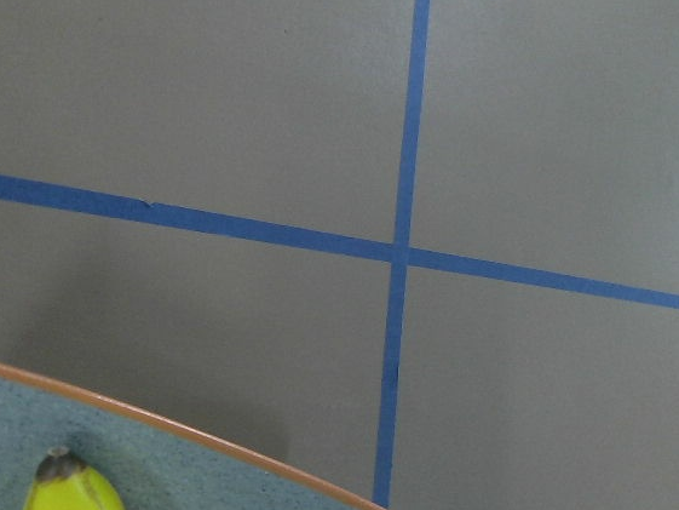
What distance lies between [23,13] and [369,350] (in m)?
0.223

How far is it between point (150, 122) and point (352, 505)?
0.188 m

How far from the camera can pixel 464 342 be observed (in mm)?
325

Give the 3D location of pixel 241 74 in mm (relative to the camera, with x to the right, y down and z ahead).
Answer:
(-48, -89, 279)

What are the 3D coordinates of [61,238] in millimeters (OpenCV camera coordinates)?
(-118, -7, 239)

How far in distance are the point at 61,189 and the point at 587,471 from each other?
346mm

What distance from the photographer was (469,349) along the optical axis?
0.326 metres

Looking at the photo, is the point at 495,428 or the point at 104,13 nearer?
the point at 104,13

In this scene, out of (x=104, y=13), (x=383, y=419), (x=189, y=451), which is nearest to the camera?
(x=189, y=451)

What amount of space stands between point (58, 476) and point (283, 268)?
0.134 metres

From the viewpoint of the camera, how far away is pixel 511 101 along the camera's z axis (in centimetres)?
35.3

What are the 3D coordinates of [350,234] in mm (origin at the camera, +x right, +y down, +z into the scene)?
(6, -11, 298)

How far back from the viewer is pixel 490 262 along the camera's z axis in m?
0.337

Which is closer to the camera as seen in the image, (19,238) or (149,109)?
(19,238)

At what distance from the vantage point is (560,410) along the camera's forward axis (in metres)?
0.353

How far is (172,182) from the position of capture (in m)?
0.261

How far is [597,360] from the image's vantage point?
37.0 centimetres

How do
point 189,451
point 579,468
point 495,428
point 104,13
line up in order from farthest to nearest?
point 579,468 > point 495,428 > point 104,13 > point 189,451

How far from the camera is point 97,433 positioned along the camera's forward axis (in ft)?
0.620

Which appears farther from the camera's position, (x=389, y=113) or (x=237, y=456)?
(x=389, y=113)

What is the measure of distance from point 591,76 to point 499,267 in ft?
0.514

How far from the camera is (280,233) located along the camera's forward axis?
28.1 centimetres

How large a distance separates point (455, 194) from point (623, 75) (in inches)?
6.99
